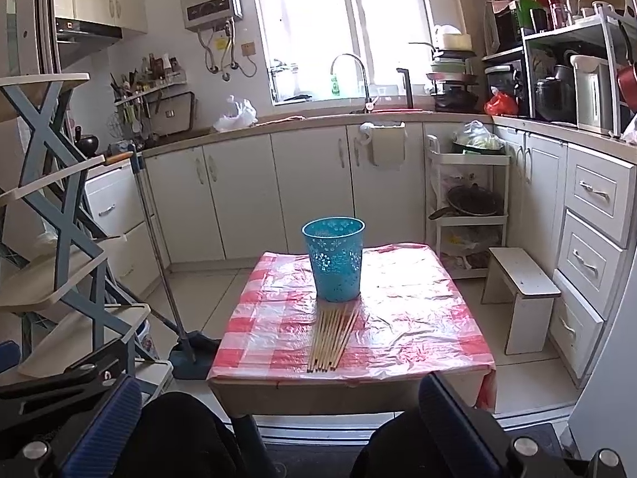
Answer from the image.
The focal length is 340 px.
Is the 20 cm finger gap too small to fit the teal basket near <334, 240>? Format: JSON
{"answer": false}
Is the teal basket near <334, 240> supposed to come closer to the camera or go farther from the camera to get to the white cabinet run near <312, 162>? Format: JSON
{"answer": "farther"}
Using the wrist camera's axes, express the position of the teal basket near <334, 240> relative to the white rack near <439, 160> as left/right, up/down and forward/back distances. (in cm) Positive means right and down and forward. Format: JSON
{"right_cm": -54.7, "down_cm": 41.9, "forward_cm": -57.2}
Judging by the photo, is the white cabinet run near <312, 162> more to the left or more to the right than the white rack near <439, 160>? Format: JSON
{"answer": "left"}
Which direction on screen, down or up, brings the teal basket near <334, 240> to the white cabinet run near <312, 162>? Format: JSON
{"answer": "up"}
